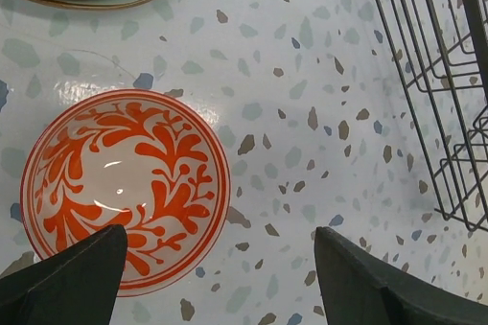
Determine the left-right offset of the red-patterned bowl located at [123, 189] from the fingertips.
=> left by 2.7 in
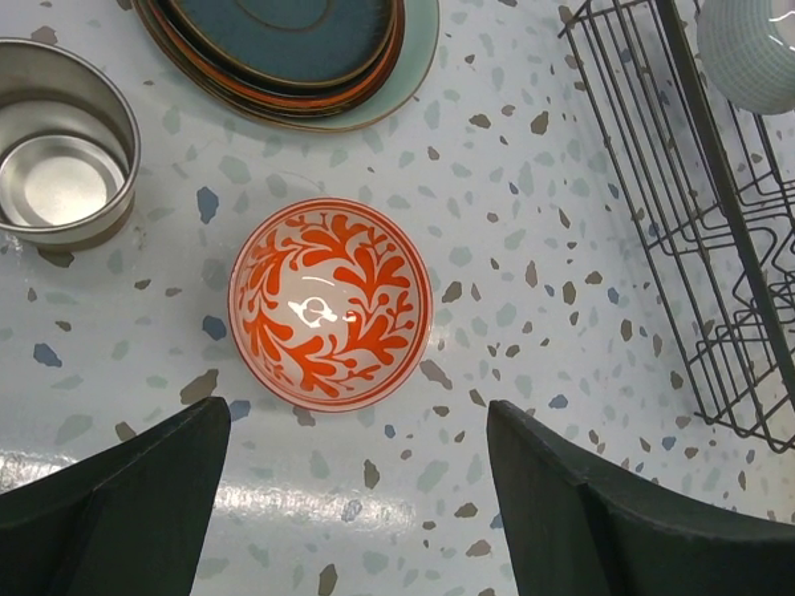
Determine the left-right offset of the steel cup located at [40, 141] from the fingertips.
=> left by 6.9 in
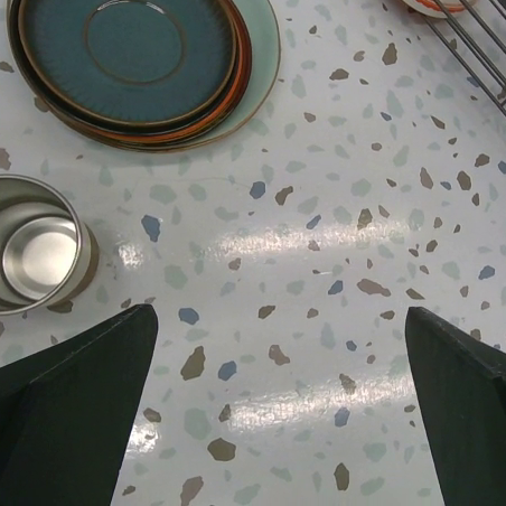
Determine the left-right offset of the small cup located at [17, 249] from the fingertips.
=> left by 7.7 in
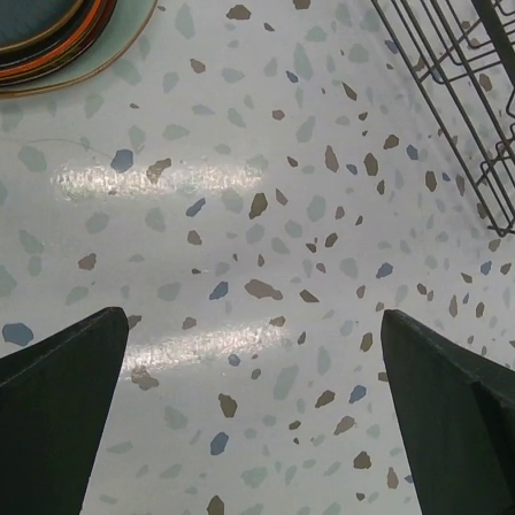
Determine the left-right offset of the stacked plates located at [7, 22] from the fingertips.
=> left by 4.4 in
